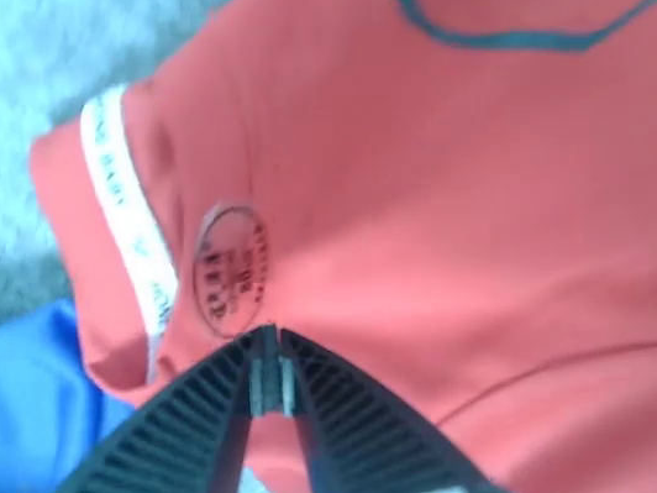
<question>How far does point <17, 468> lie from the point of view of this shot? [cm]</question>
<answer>17.0 cm</answer>
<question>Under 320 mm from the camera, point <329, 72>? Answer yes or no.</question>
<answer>yes</answer>
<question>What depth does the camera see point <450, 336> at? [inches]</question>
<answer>5.7 in</answer>
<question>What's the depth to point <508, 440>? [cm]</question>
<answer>14.9 cm</answer>
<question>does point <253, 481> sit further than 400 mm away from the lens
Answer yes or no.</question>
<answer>no</answer>
